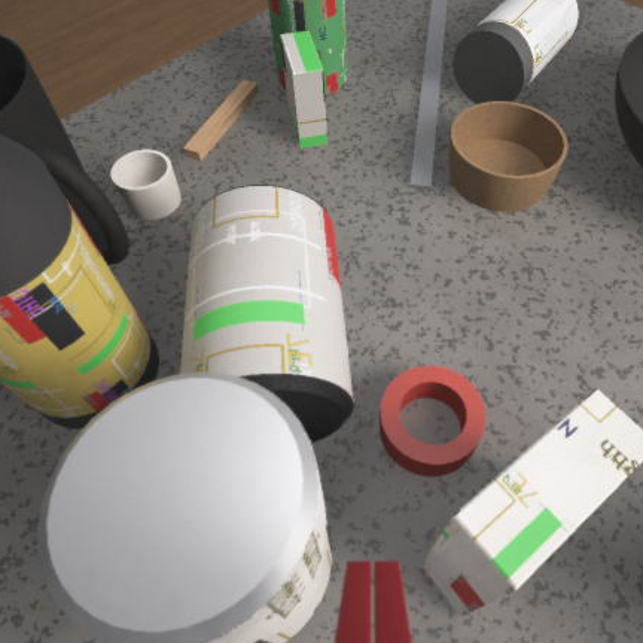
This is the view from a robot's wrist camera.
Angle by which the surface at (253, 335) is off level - 0°
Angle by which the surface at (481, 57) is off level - 90°
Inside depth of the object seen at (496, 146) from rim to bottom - 1 inch
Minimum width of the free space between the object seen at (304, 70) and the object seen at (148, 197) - 3 inches
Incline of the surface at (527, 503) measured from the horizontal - 0°
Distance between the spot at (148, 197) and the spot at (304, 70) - 5 inches
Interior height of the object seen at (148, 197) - 1 inch
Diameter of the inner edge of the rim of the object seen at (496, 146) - 3 inches
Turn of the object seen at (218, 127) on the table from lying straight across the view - 66°
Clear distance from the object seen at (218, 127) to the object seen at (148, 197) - 1 inch
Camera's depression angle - 57°
